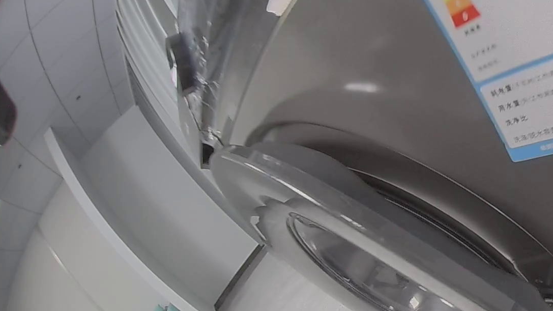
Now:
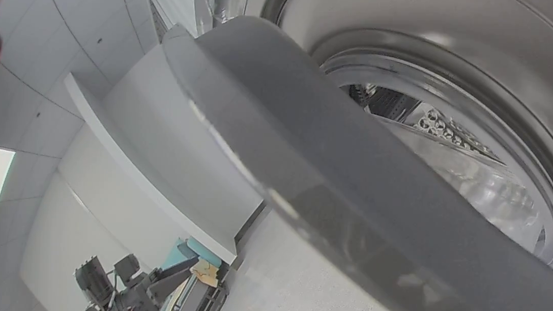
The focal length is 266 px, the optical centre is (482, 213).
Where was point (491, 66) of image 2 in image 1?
[432, 204]
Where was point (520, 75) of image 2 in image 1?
[454, 211]
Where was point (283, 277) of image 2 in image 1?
out of view
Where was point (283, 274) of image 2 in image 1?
out of view
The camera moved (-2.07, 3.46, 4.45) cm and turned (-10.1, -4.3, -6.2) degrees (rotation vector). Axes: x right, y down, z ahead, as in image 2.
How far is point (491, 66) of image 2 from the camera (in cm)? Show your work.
Match in image 1: (432, 204)
Lens distortion: too large to triangulate
Estimated depth ~ 12.0 cm
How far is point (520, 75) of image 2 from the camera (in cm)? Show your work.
Match in image 1: (454, 211)
Lens distortion: too large to triangulate
Estimated depth ~ 11.6 cm
